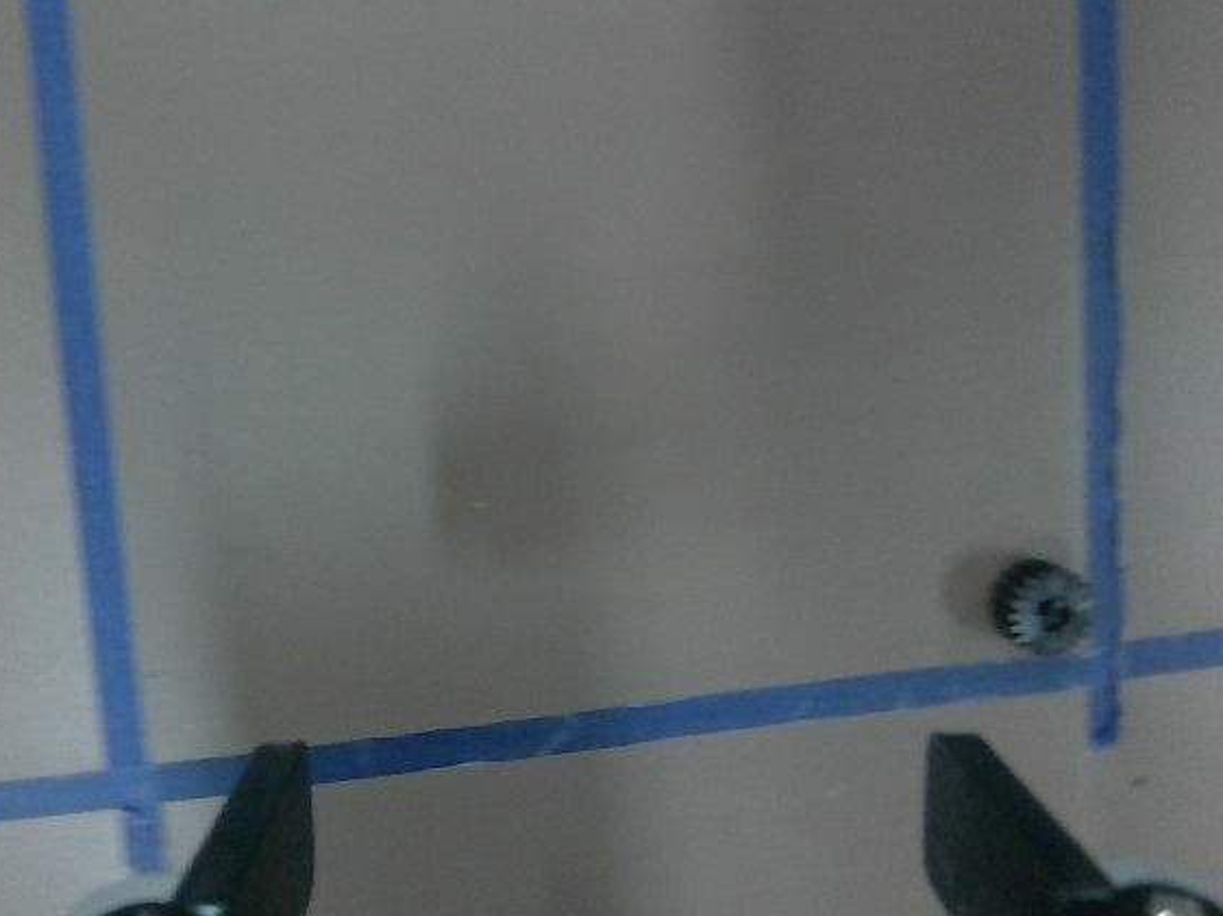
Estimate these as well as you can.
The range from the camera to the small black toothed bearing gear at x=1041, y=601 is 9.6 in.
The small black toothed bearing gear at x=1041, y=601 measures 1.0 in across.
